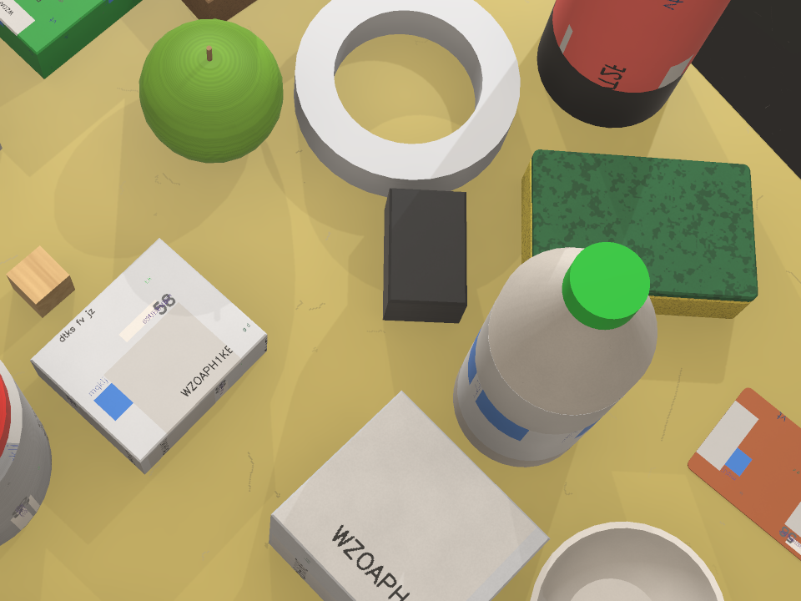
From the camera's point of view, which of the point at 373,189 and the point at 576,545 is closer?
the point at 576,545

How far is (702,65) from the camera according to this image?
4.320 feet

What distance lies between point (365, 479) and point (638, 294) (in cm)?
14.2

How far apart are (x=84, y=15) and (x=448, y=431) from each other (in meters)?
0.27

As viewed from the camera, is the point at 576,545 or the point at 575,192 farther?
the point at 575,192

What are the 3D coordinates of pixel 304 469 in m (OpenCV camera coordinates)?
(-0.045, 0.080, 0.628)

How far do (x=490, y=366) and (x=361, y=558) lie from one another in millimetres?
95

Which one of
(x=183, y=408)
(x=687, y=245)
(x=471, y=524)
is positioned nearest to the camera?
(x=471, y=524)

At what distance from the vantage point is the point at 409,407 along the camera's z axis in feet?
1.84

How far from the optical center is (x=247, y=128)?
0.63m

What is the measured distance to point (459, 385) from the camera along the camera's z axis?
0.63 m

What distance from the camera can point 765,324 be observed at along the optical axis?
677 millimetres

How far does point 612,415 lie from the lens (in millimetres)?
652

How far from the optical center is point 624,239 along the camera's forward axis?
0.65 metres

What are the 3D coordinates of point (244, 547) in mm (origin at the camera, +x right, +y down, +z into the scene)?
(-72, 114, 613)

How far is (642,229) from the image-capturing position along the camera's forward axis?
649 mm

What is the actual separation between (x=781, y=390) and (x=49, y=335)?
0.36m

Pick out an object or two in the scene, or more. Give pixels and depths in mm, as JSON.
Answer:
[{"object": "sponge", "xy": [652, 219], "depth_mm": 652}, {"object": "block", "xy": [41, 281], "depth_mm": 623}]
